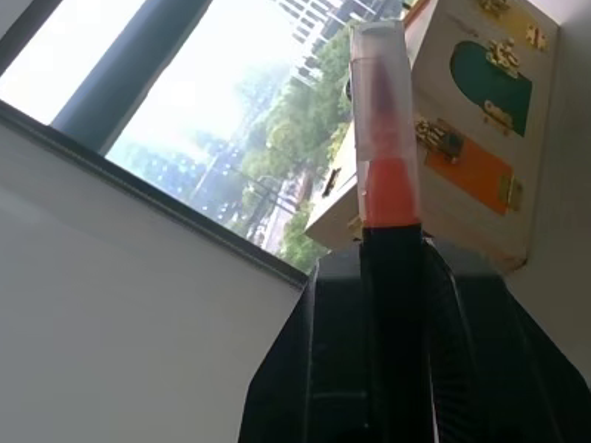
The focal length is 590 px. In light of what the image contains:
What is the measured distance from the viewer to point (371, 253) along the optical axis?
0.291ft

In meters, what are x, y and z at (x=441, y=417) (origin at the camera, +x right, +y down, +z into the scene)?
(0.020, 0.027, 0.079)

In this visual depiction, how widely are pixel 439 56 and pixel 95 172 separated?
0.409 metres

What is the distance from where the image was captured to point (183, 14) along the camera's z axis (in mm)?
776

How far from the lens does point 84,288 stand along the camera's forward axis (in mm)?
645

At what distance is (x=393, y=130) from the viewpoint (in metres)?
0.095

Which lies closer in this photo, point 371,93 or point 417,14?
point 371,93

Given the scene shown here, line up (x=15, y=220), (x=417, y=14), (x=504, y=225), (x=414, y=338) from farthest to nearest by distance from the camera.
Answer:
(x=15, y=220) > (x=417, y=14) > (x=504, y=225) > (x=414, y=338)

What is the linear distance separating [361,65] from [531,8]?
465mm

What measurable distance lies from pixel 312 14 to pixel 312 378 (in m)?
1.345

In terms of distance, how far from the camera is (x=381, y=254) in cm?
8.8

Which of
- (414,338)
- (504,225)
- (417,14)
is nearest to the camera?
(414,338)

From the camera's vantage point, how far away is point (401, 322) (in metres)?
0.087

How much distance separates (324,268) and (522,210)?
333 millimetres

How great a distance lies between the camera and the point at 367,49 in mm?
100

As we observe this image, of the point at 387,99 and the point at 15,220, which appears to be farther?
the point at 15,220

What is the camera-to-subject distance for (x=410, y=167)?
93 millimetres

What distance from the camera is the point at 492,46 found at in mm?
445

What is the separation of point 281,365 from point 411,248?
3.0 centimetres

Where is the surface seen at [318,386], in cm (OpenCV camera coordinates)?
(0.3, 1.8, 6.4)

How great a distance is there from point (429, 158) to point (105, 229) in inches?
16.16

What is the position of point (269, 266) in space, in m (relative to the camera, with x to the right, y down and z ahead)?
(-0.032, 0.057, 0.747)

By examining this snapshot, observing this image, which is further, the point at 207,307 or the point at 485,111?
the point at 207,307
